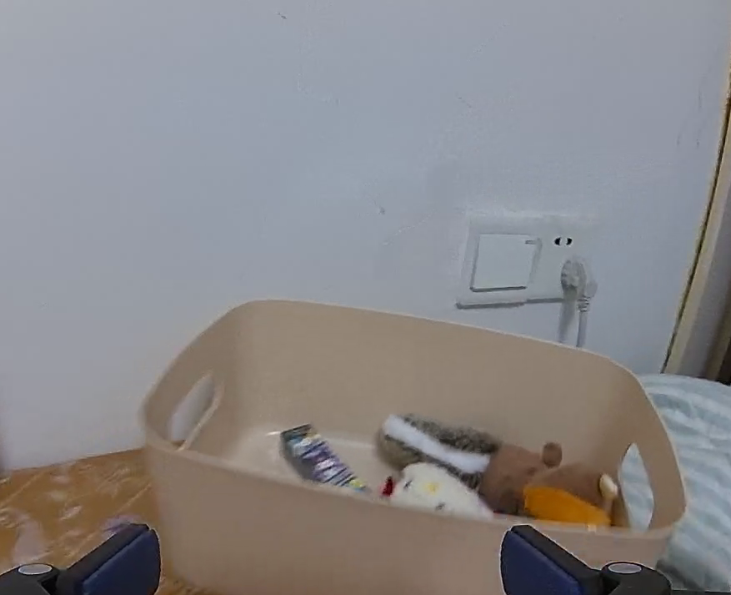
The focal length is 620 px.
Let me know the depth of the point at <176, 347>.
A) 47.2 in B) 18.1 in C) 11.2 in D) 29.2 in
B

In this picture, how far from the camera is the point at <272, 517>?
A) 22.7 in B) 46.2 in C) 11.2 in D) 5.5 in
C

Of the bin located at <417, 590> and the point at <406, 407>, which is a longer way from the camera?
A) the point at <406, 407> B) the bin located at <417, 590>
A

Determine the additional camera distance of the point at <592, 88> over the point at <335, 99>.
A) 4.3 in B) 6.5 in C) 2.9 in D) 9.8 in
A

What distance is the point at <102, 535> from the camera at?
A) 8.5 in B) 25.2 in C) 14.7 in D) 5.0 in
C

What is the depth value of the point at <302, 190>?
A) 26.6 in B) 18.2 in
B

